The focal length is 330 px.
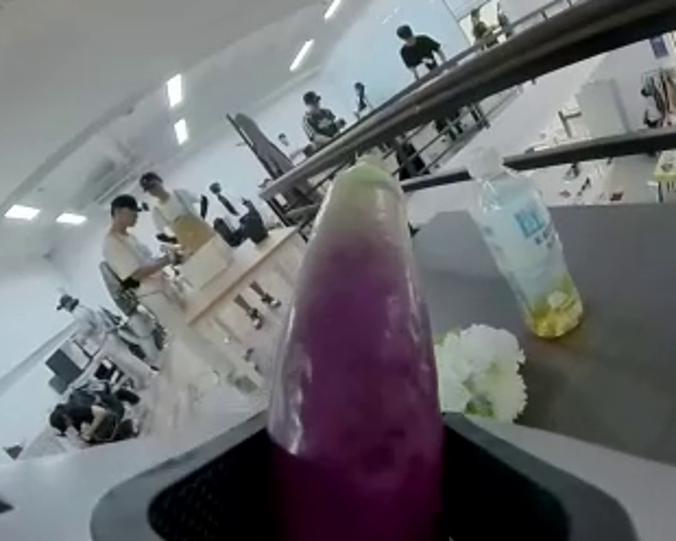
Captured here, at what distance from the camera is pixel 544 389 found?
0.282 m

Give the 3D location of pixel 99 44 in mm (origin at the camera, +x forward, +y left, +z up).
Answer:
(1763, 1693, 1547)

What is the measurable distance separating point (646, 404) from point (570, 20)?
0.498 meters

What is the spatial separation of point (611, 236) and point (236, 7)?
2966 millimetres

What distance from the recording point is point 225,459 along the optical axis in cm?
8.0

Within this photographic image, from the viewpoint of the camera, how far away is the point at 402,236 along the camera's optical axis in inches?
4.24

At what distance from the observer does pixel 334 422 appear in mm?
79

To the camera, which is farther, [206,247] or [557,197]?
[557,197]

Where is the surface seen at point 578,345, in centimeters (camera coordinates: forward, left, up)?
(28.9, -24.7, -8.0)

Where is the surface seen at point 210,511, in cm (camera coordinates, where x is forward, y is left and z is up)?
(7.2, 3.3, -6.2)

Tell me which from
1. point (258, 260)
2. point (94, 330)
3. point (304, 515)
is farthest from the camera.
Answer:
point (94, 330)

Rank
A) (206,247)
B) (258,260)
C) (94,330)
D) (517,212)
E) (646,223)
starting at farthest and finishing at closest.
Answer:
(94,330) → (206,247) → (258,260) → (646,223) → (517,212)

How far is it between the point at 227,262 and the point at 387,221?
2496 millimetres

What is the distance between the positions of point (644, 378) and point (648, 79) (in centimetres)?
682.3

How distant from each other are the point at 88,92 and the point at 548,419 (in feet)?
9.199

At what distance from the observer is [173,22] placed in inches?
77.47

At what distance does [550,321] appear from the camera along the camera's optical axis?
30.5 cm

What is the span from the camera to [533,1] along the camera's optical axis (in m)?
3.518

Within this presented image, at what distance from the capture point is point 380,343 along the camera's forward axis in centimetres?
8.6

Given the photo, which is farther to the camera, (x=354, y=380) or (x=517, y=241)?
(x=517, y=241)

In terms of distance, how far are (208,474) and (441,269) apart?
1.788ft

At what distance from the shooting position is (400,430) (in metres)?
0.079

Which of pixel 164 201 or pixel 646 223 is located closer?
pixel 646 223
